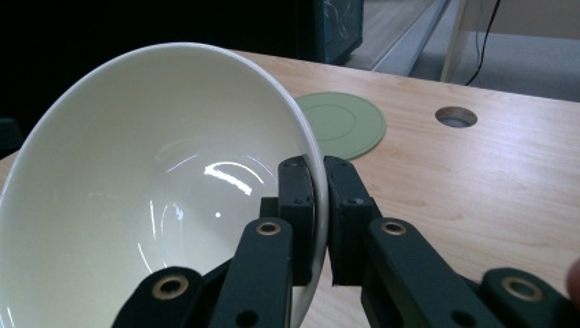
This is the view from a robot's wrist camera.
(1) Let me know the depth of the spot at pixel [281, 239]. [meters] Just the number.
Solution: 0.064
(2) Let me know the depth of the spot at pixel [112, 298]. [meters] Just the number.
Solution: 0.138
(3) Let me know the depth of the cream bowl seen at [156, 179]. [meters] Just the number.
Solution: 0.170
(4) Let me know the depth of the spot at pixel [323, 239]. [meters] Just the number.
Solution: 0.082
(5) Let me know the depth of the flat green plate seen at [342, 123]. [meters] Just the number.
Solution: 0.397
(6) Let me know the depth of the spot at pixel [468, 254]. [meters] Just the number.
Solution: 0.248
